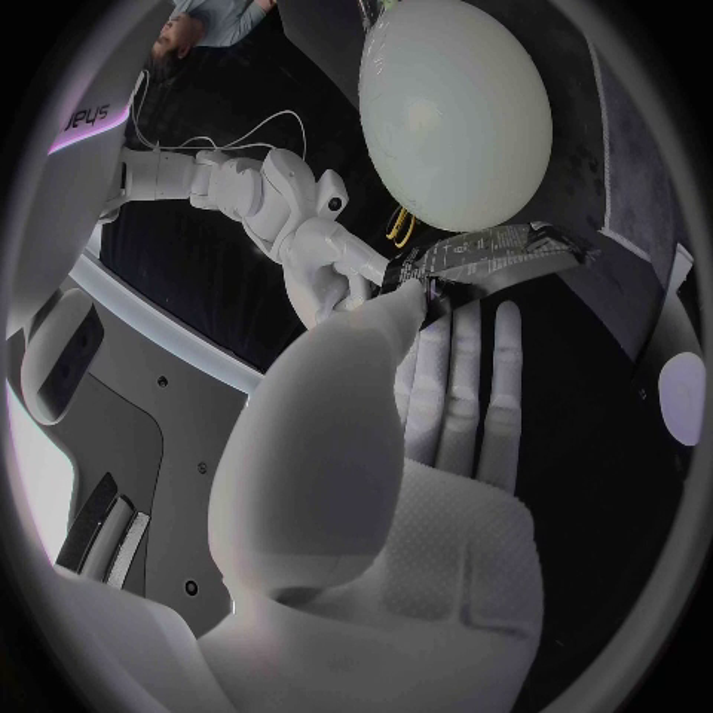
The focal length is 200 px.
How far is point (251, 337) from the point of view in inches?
53.43

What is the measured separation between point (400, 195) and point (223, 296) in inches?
53.08

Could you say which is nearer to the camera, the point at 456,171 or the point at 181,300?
the point at 456,171

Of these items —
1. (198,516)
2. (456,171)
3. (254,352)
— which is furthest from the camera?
(254,352)

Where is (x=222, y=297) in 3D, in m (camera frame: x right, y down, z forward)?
(-0.896, -0.314, 1.120)

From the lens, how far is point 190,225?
0.805m

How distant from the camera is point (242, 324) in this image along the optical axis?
127.0 centimetres

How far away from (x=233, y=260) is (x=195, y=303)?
0.497m

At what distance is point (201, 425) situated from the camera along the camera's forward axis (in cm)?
112.9

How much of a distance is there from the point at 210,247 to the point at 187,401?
2.866ft

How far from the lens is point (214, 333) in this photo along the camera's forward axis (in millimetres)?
1321

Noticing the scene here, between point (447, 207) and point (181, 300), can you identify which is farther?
point (181, 300)

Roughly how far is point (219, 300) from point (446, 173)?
4.736 feet

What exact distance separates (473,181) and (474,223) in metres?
0.033

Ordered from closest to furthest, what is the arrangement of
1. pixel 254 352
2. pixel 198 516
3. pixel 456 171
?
1. pixel 456 171
2. pixel 198 516
3. pixel 254 352

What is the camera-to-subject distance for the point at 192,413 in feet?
3.650

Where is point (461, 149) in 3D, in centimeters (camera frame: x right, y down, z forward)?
(6.1, -10.0, 8.6)

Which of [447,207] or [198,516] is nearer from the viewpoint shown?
[447,207]

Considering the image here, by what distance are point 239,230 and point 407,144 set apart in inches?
42.94

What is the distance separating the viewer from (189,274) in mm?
981

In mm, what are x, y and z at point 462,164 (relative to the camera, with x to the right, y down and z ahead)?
(65, -97, 93)

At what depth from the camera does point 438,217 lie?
0.440 feet

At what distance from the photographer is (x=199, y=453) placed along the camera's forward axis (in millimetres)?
1054
